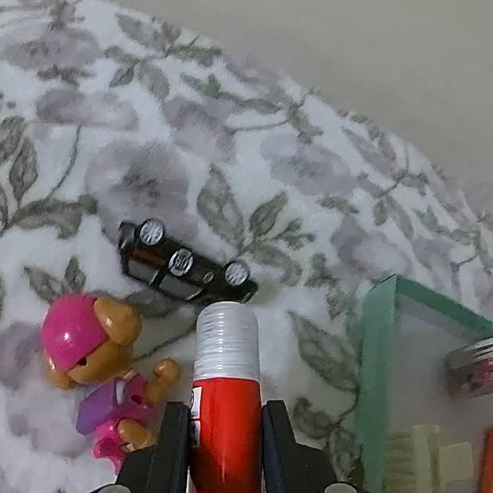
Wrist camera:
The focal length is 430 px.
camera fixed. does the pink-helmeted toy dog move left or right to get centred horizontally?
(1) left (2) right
2

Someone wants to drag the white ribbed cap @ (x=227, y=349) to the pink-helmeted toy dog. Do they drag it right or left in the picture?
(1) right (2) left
2

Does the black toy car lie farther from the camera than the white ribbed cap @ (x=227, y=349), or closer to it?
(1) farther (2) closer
1

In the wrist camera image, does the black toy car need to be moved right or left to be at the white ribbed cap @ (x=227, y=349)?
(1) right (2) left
1

